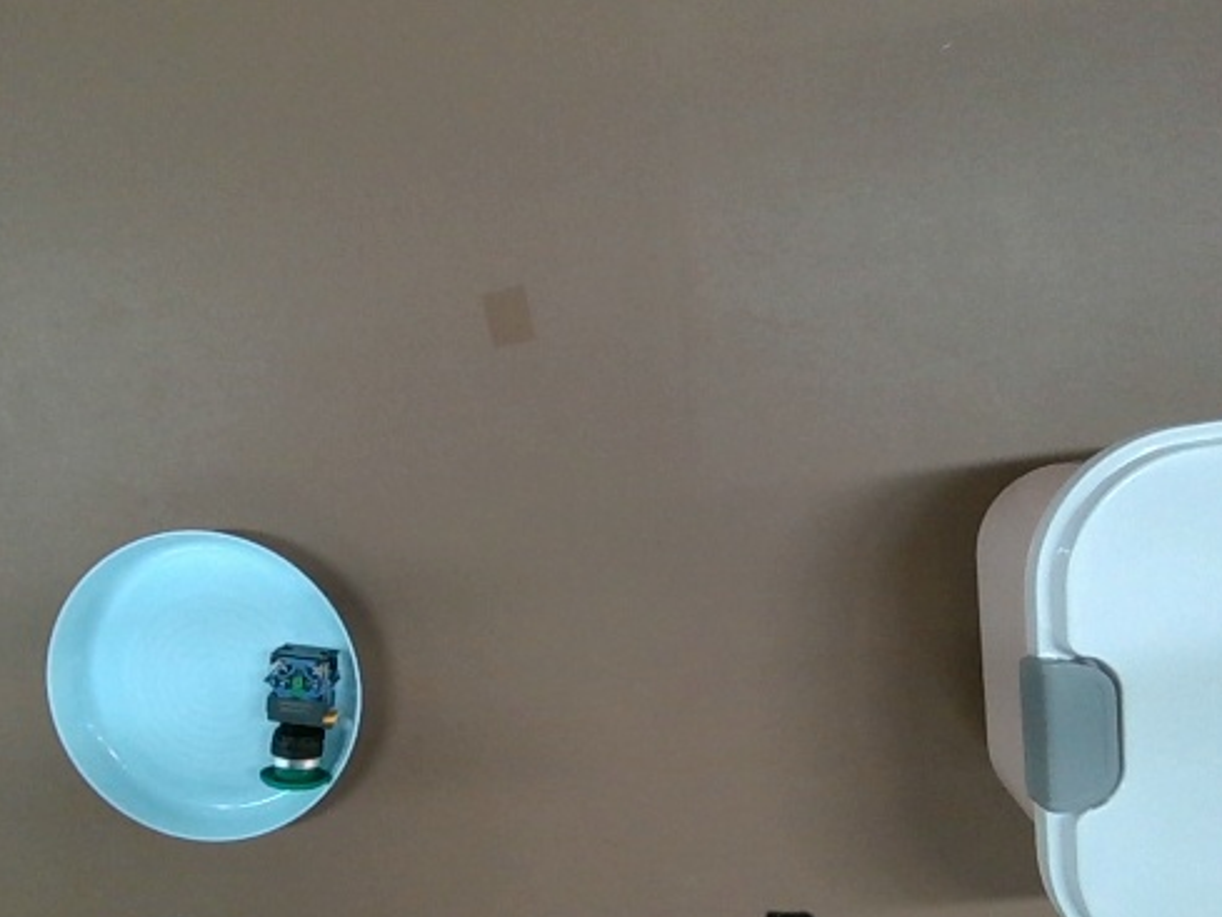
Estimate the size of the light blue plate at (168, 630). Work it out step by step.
True span ≈ 18.4 cm
Opposite edges: (48, 685), (361, 685)
Span in the image = 361 - 48 = 313 px
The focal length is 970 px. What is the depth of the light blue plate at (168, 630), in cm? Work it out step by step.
Depth = focal length * true span / span in the image = 970 * 18.4 / 313 = 57.0 cm
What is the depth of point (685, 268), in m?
0.522
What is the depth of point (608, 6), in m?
0.505
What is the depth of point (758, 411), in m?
0.531
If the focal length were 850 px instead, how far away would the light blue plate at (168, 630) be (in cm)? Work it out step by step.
Depth = focal length * true span / span in the image = 850 * 18.4 / 313 = 50.0 cm
